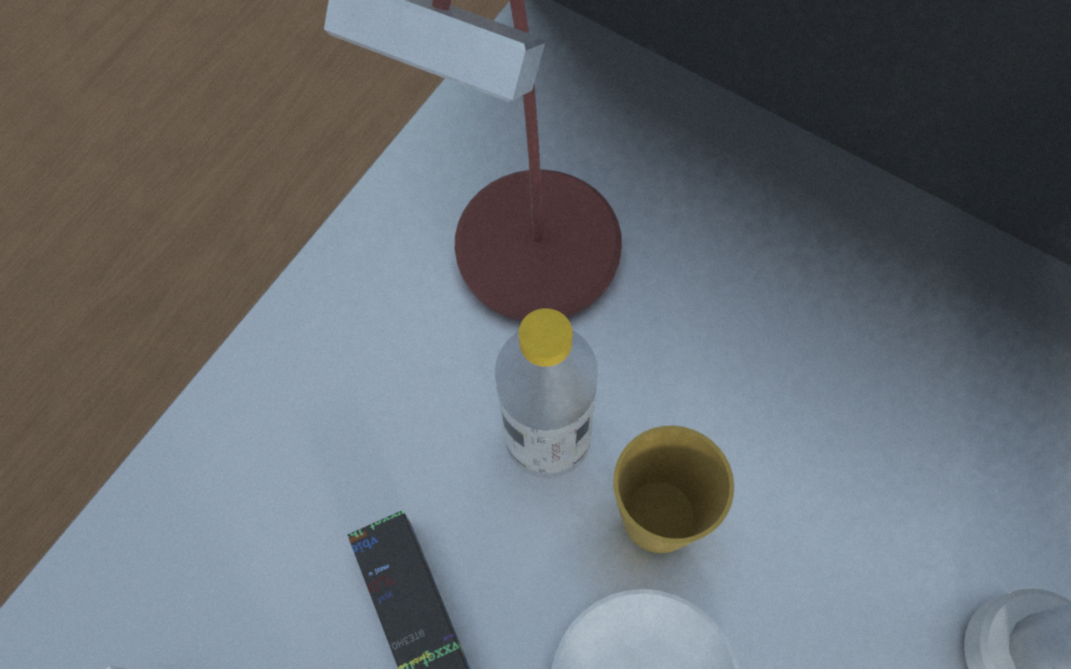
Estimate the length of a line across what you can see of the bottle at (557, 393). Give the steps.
Physical size ~ 5.8 cm
Edge pixels: (498, 393), (595, 393)
Size in pixels = 595 - 498 = 97 px
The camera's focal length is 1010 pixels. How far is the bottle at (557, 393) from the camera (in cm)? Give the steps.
Depth = focal length * physical size / size in pixels = 1010 * 5.8 / 97 = 60.4 cm
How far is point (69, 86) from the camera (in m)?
1.661
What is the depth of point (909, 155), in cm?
78.9
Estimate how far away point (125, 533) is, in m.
0.716
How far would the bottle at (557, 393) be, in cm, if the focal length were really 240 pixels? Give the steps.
Depth = focal length * physical size / size in pixels = 240 * 5.8 / 97 = 14.4 cm
